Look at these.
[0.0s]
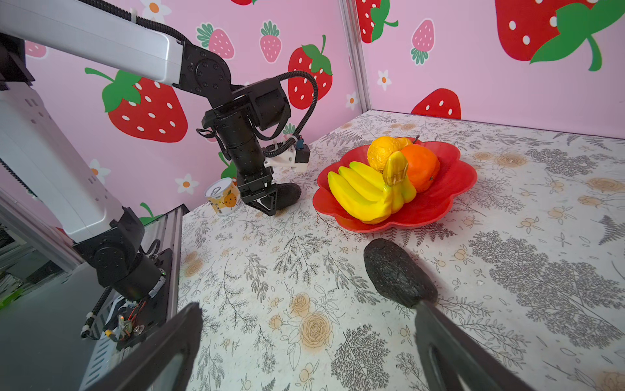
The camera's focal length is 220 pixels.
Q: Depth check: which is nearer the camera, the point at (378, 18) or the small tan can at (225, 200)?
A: The small tan can at (225, 200)
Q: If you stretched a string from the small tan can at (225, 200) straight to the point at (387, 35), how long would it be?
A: 64.5cm
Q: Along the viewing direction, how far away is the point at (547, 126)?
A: 43.2cm
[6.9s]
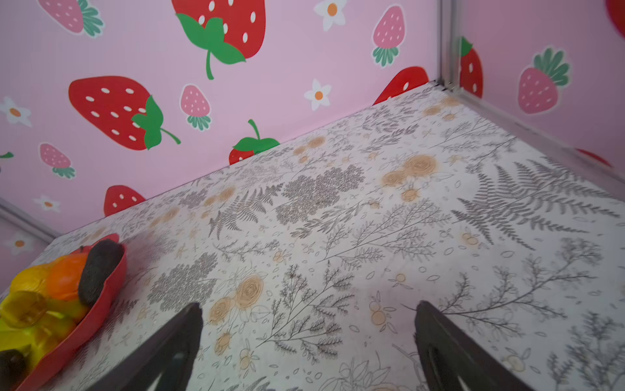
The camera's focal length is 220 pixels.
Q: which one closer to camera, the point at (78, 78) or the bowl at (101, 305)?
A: The bowl at (101, 305)
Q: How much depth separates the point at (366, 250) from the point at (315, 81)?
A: 24.0cm
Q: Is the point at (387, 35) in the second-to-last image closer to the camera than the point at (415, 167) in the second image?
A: Nope
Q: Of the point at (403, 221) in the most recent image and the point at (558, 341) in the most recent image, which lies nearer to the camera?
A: The point at (558, 341) in the most recent image
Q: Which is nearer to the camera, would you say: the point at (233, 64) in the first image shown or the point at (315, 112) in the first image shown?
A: The point at (233, 64) in the first image shown
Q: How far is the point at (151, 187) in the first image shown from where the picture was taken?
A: 64.2cm
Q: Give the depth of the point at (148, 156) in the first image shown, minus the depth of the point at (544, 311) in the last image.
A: 44.7cm
